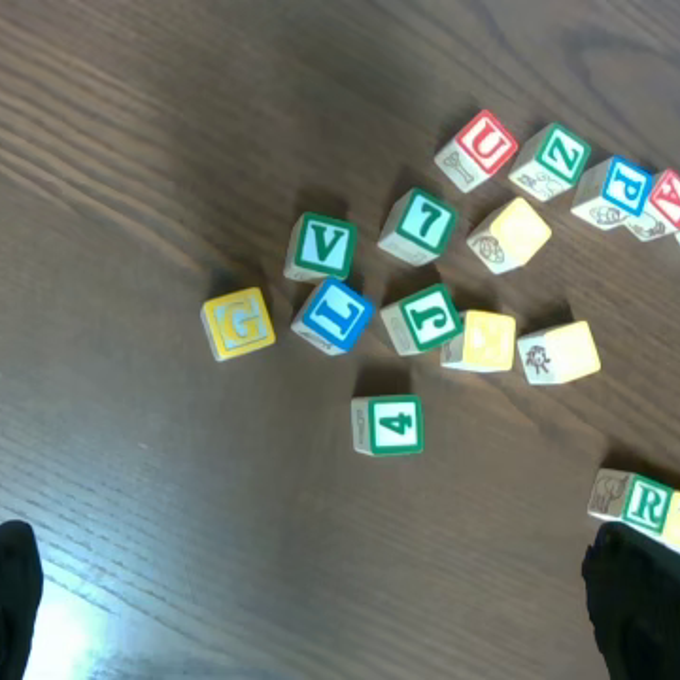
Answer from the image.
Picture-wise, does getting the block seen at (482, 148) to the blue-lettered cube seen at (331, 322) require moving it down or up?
Down.
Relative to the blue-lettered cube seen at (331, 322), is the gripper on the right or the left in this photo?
Left.
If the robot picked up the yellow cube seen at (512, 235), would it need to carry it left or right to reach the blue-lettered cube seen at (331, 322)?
Left.
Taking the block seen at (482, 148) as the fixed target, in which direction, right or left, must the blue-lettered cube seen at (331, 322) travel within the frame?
Right.
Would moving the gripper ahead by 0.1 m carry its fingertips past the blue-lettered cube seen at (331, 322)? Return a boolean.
False
